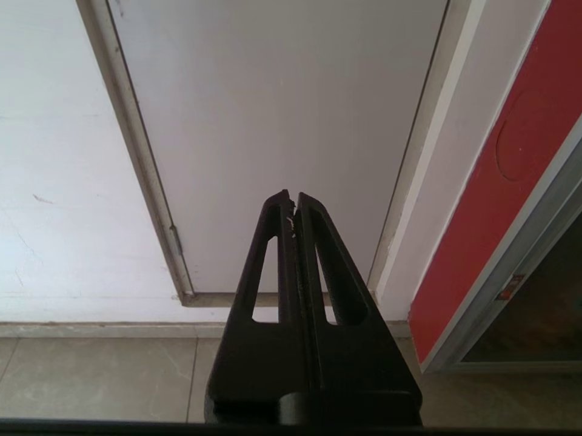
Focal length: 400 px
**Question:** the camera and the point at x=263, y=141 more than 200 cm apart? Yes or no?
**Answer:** no

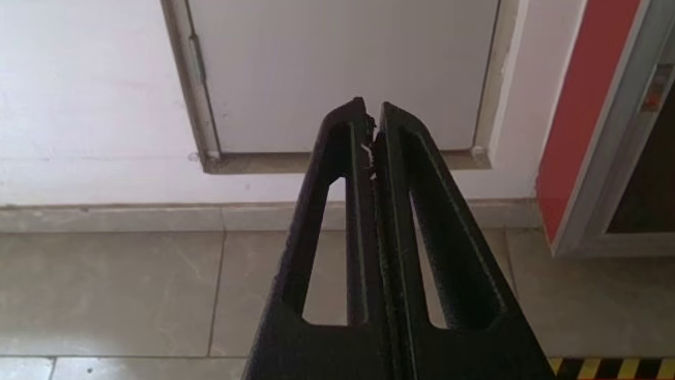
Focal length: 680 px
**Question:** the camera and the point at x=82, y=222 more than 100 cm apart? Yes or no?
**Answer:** yes

